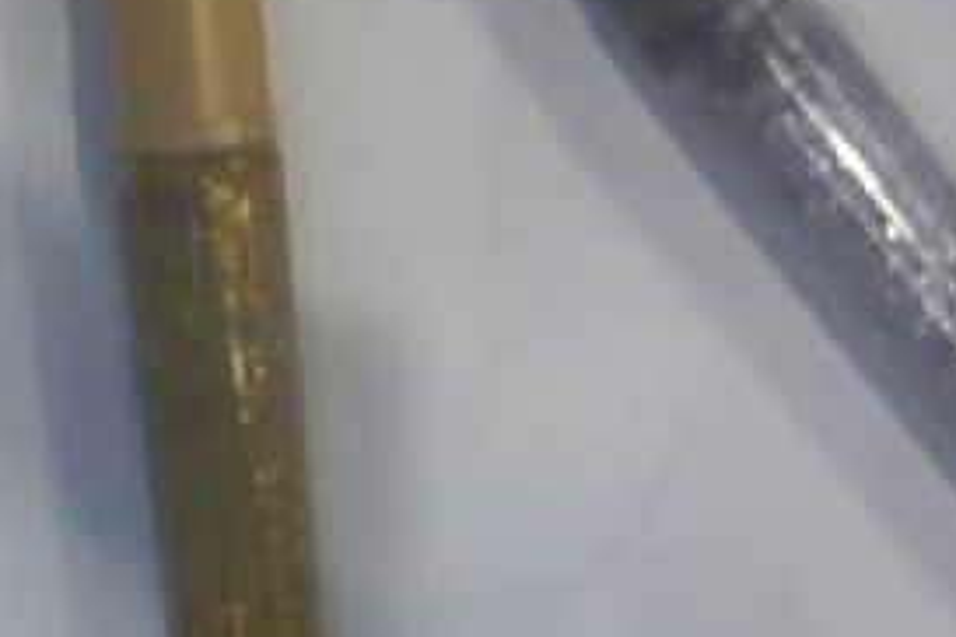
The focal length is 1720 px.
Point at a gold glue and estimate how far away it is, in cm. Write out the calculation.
Pixel: (222, 442)
Opposite edges: (153, 453), (303, 440)
Span in the image = √((303 - 153)² + (453 - 440)²) = 151 px
Real span ≈ 1.3 cm
Distance = focal length · real span / span in the image = 1720 · 1.3 / 151 = 14.8 cm
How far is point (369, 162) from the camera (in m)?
0.15
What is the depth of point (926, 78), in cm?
15.7
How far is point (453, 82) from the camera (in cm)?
15.1
